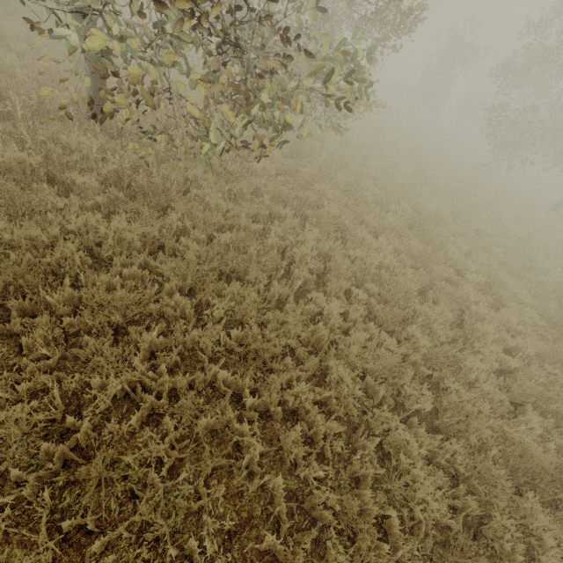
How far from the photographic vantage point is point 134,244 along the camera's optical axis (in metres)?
4.73

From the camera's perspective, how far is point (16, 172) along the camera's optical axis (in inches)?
192

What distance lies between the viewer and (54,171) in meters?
5.19

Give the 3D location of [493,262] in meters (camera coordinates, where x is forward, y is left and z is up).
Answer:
(8.61, -6.50, 0.58)

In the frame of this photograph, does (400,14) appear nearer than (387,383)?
No

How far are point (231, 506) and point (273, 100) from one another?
4916 millimetres

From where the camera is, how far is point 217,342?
13.1 ft

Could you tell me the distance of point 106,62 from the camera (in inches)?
116

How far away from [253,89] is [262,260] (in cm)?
266

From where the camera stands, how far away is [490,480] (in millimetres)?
3541

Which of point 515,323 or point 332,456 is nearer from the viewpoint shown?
point 332,456

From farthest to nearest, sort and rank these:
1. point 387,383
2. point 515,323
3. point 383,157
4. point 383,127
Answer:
point 383,127
point 383,157
point 515,323
point 387,383

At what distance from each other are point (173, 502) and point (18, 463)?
4.93ft

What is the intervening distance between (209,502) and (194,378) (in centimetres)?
137

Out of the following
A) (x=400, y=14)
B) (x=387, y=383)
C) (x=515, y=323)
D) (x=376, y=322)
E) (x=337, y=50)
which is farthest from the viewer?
(x=400, y=14)

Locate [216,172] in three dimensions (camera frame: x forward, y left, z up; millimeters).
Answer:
(7582, 1741, 2926)

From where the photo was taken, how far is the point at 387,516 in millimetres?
3250

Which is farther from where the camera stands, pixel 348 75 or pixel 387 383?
pixel 387 383

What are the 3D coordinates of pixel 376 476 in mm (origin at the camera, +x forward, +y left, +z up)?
(3527, -1196, -2442)

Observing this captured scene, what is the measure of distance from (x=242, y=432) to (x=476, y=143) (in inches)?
1252

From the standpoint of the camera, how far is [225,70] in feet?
12.2

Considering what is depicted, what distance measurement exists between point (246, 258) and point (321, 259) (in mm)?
2157

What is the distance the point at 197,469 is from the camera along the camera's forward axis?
2969 millimetres
